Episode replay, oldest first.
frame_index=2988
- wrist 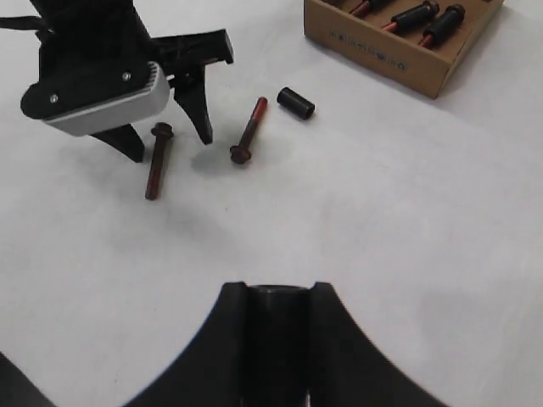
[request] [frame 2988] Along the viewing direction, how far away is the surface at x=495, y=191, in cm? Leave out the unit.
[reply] 33.0
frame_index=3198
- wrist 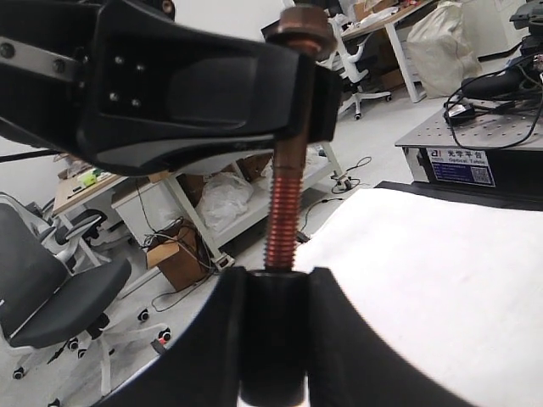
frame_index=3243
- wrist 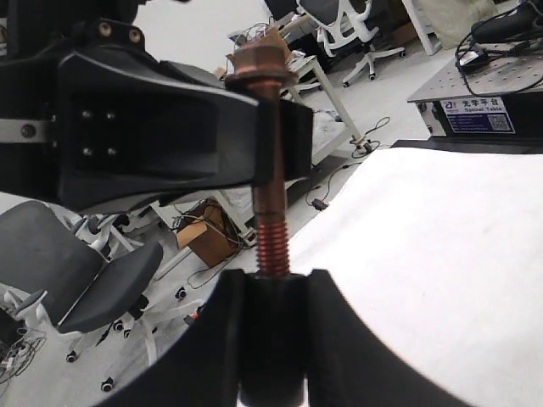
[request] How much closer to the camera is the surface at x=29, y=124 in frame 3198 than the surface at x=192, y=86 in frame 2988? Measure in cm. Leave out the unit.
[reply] 16.1
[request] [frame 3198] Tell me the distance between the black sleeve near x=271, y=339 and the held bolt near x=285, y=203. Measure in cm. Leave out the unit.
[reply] 3.9
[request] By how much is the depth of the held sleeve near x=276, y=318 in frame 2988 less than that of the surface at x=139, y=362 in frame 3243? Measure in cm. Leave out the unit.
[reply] 191.8
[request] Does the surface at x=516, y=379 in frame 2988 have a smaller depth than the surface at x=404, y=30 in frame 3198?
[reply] yes
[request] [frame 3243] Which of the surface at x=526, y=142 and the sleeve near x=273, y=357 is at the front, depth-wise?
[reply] sleeve near x=273, y=357
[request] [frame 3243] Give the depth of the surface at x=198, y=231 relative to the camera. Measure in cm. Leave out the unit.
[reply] 219.4
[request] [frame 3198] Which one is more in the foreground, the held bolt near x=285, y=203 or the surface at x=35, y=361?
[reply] held bolt near x=285, y=203
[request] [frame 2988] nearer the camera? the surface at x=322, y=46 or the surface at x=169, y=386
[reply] surface at x=169, y=386
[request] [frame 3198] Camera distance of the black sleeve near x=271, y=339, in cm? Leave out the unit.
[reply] 10.4
